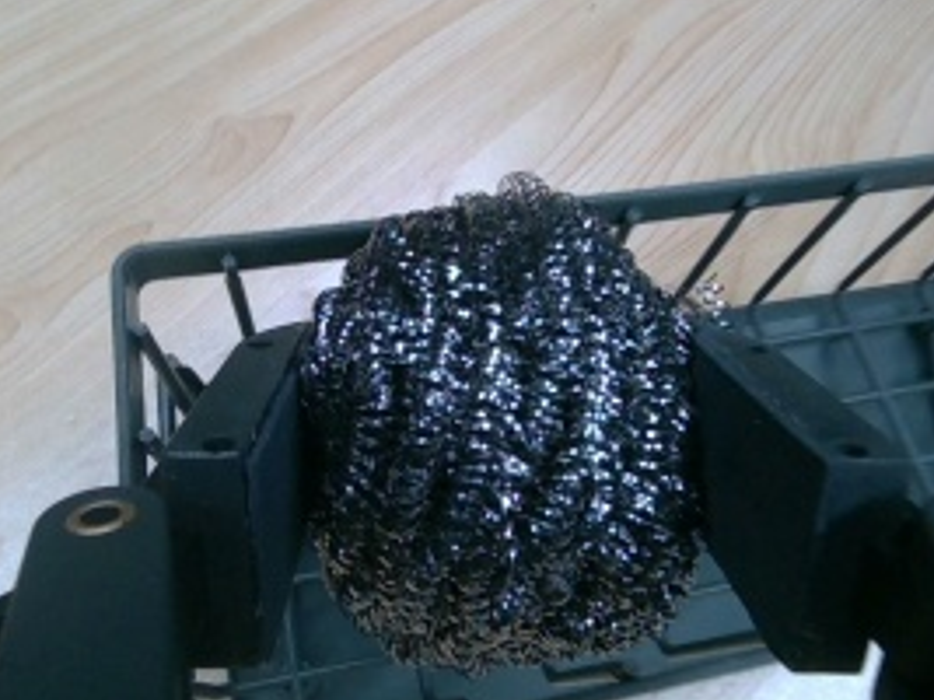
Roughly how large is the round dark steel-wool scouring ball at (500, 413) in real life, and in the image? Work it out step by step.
Physical size ≈ 5.9 cm
Endpoints: (485, 196), (519, 664)
Size in pixels = √((519 - 485)² + (664 - 196)²) = 469 px
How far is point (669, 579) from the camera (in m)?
0.087
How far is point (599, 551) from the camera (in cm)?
8.4
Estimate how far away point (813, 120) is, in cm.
30.6
